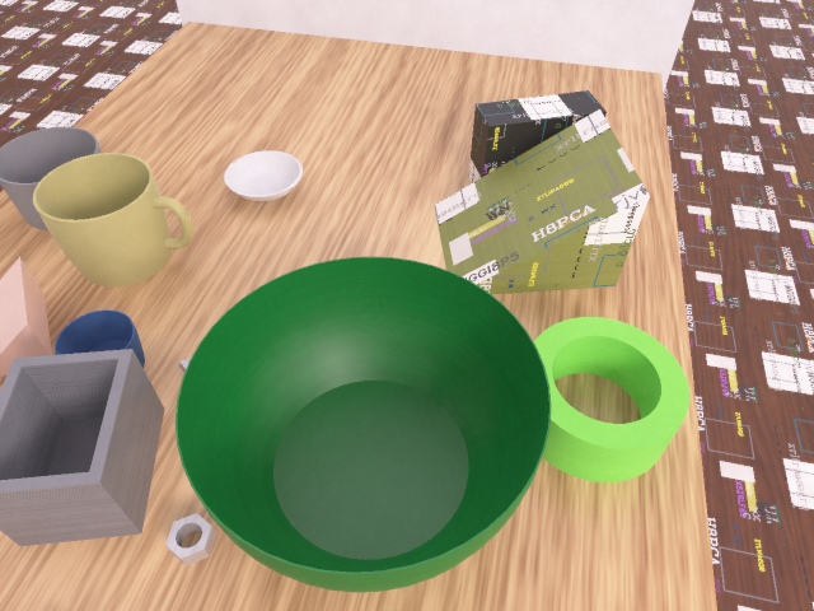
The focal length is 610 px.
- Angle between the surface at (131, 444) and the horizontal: 90°
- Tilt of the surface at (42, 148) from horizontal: 86°
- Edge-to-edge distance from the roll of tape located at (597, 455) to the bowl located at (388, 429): 0.015 m
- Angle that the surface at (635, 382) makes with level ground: 90°
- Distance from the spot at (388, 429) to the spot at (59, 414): 0.242 m
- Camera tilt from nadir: 42°
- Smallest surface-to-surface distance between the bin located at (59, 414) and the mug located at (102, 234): 0.130 m
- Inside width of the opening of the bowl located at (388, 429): 0.216 m
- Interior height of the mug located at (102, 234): 0.077 m
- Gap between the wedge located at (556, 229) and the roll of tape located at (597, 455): 0.074 m
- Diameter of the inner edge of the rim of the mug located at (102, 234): 0.092 m
